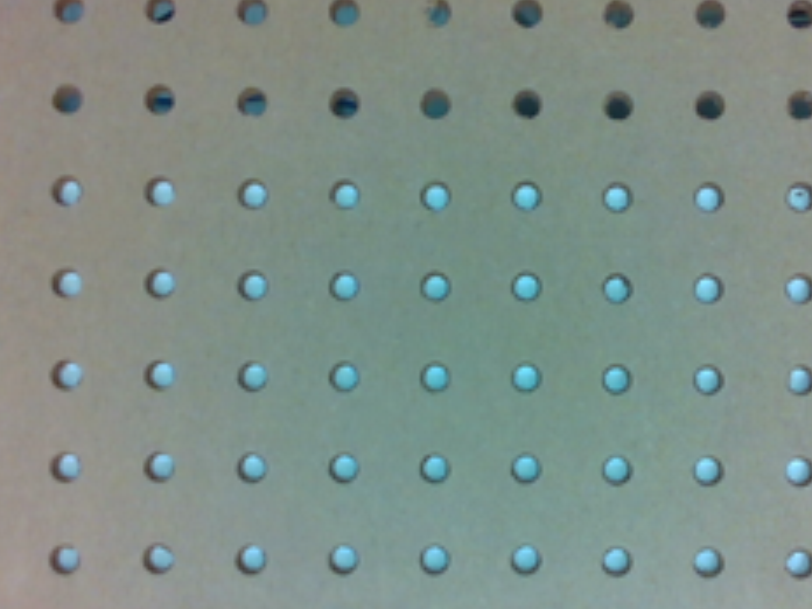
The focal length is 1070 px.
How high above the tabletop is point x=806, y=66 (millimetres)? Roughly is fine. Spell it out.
zero millimetres
